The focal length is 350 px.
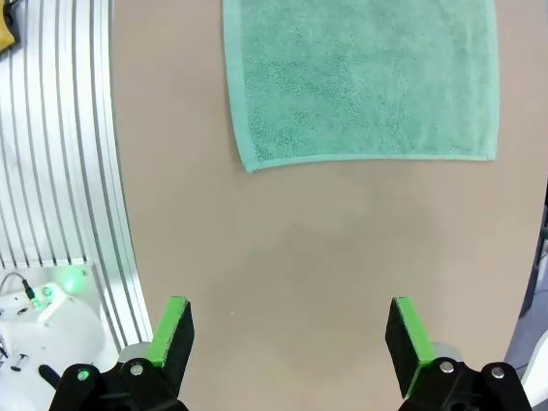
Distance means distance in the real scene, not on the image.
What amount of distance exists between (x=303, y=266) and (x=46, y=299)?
41.2cm

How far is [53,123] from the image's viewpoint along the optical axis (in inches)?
17.51

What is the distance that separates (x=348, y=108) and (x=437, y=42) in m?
0.145

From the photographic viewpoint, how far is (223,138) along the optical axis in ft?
1.161

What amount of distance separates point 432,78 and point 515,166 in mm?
191

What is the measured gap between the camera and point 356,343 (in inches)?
17.67

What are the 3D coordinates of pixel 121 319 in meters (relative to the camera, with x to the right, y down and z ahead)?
(-0.261, 0.193, 0.540)

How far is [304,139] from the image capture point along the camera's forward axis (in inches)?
14.37

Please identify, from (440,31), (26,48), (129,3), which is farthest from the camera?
(26,48)

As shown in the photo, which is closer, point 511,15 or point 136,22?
point 136,22

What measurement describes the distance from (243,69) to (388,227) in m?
0.246

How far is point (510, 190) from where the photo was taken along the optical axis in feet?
1.393

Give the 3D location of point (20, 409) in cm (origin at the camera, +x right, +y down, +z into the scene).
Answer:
(-31.4, 24.8, 29.6)

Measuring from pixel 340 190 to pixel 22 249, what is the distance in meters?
0.516

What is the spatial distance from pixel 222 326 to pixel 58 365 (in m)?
0.245

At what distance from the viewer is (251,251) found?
0.391m

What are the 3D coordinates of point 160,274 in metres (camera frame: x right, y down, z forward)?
(-0.130, 0.078, 0.382)

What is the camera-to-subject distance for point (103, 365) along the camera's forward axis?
0.538 meters

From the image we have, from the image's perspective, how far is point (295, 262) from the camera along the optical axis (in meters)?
0.402

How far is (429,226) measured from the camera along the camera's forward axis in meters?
0.416

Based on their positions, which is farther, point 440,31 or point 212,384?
point 212,384

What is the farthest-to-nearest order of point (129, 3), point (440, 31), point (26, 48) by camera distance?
point (26, 48) → point (440, 31) → point (129, 3)

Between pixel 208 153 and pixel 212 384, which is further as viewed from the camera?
pixel 212 384
